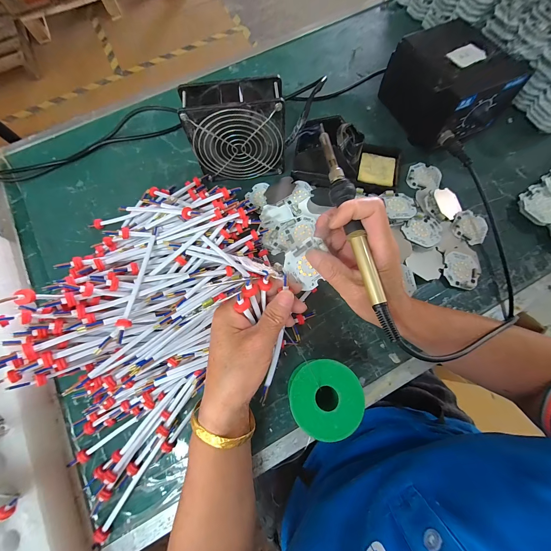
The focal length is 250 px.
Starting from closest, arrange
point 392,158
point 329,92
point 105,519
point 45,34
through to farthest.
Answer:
1. point 105,519
2. point 392,158
3. point 329,92
4. point 45,34

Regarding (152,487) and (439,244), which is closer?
(152,487)

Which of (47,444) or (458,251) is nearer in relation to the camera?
(47,444)

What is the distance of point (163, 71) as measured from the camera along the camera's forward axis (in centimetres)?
142.4

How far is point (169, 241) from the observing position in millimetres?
283

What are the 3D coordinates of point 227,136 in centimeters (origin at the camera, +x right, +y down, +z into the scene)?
(-5.8, -17.1, 30.5)

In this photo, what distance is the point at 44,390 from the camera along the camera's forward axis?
290 millimetres

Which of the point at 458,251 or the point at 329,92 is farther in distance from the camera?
the point at 329,92

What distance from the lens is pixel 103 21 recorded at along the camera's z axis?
156.8 centimetres

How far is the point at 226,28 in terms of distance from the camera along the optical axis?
1.567 metres

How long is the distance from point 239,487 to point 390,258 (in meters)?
0.243

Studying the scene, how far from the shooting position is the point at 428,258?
33.3cm

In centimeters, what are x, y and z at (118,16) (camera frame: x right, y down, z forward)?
(-99.4, -164.3, 157.7)

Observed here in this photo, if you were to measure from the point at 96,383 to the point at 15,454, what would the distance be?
111 mm

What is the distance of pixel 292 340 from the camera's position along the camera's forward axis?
310 mm

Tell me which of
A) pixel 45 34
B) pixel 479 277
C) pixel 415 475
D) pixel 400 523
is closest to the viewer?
pixel 400 523

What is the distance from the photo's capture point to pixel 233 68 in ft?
1.471

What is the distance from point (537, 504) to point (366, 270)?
19.1cm

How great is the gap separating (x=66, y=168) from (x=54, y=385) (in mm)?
321

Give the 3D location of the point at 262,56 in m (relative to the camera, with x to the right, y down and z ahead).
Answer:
(-0.024, -0.400, 0.455)

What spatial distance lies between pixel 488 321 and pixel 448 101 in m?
0.274

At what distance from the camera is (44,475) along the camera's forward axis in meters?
0.252

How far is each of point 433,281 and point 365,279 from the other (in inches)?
6.85
